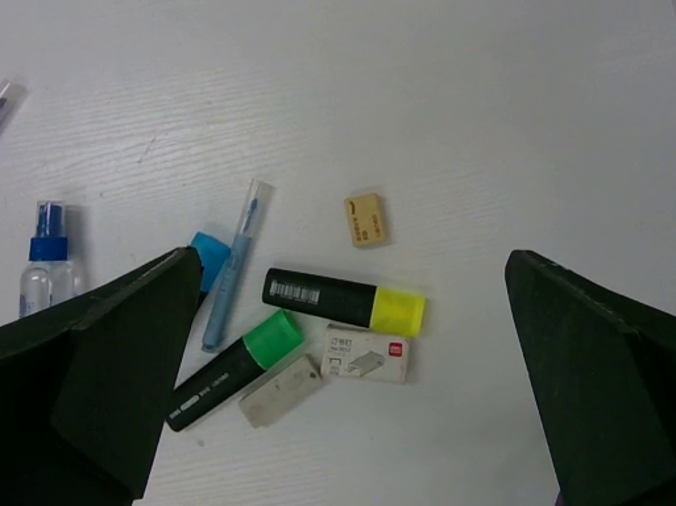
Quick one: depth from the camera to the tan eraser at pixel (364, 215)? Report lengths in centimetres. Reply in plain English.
From the lens, the tan eraser at pixel (364, 215) is about 33.9 centimetres away.

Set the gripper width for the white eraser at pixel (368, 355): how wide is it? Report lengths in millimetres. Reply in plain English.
The true width of the white eraser at pixel (368, 355) is 29 millimetres.

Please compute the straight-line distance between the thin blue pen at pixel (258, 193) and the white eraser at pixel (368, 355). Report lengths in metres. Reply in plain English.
The real-world distance between the thin blue pen at pixel (258, 193) and the white eraser at pixel (368, 355) is approximately 0.128 metres.

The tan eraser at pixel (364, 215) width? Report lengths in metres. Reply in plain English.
The real-world width of the tan eraser at pixel (364, 215) is close to 0.021 metres.

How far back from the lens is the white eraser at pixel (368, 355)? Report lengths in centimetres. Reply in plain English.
The camera is separated from the white eraser at pixel (368, 355) by 32.6 centimetres.

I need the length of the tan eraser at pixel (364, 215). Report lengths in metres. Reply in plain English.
In the real world, the longest dimension of the tan eraser at pixel (364, 215) is about 0.033 metres.

